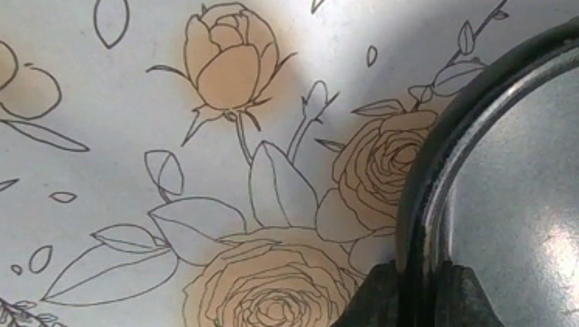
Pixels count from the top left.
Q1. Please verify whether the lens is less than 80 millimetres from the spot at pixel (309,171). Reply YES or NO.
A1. NO

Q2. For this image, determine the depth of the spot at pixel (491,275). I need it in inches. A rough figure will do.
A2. 6 inches

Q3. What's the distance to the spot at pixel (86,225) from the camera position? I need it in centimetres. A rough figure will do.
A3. 13 centimetres

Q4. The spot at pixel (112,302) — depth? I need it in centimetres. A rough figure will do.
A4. 14 centimetres

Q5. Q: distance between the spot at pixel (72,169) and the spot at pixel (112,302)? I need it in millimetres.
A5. 30 millimetres

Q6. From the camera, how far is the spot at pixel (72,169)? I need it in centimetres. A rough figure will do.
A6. 13 centimetres

